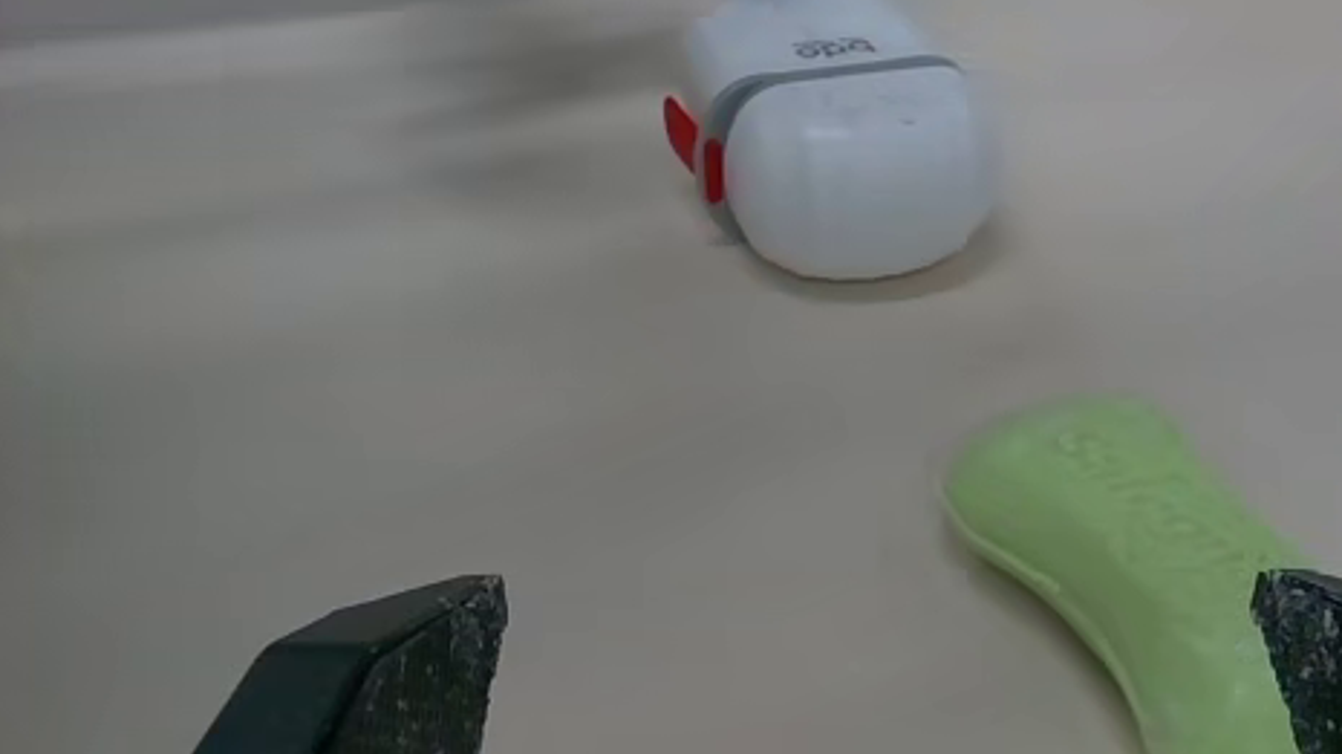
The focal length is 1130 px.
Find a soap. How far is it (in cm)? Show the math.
Position in the image: (1144, 608)
Edges: (1103, 666), (1270, 529)
Apparent size = √((1270 − 1103)² + (666 − 529)²) = 216 px
Real size ≈ 3.5 cm
Depth = focal length × real size / apparent size = 1130 × 3.5 / 216 = 18.3 cm
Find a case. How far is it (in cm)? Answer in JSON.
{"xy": [841, 128], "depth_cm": 23.8}
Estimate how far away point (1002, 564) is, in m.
0.195
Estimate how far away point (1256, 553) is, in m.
0.178
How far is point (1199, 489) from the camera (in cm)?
18.9
